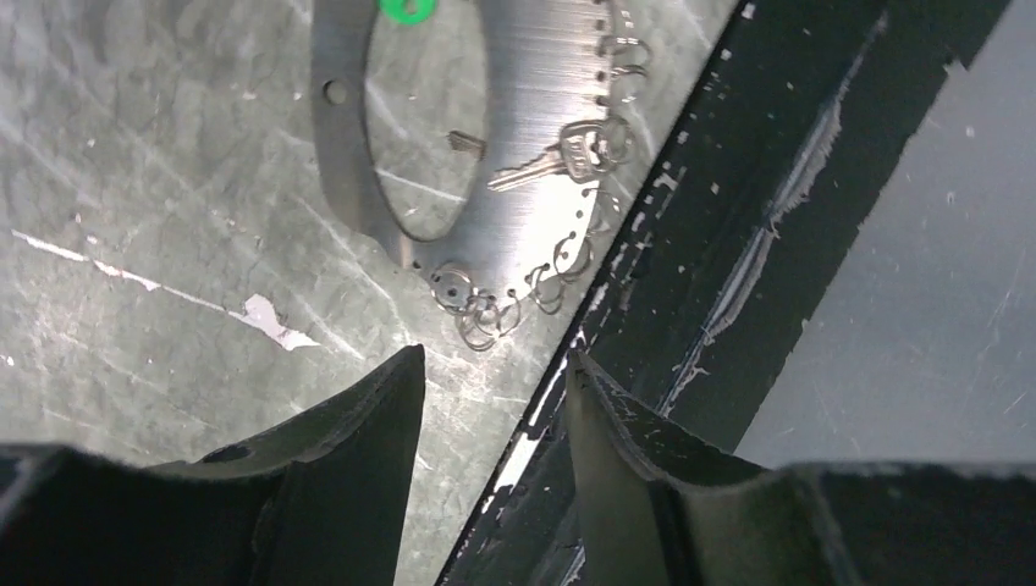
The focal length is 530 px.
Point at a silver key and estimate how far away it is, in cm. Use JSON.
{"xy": [569, 159], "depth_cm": 23.3}
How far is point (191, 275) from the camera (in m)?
0.211
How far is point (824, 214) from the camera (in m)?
0.264
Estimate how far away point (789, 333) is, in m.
0.278
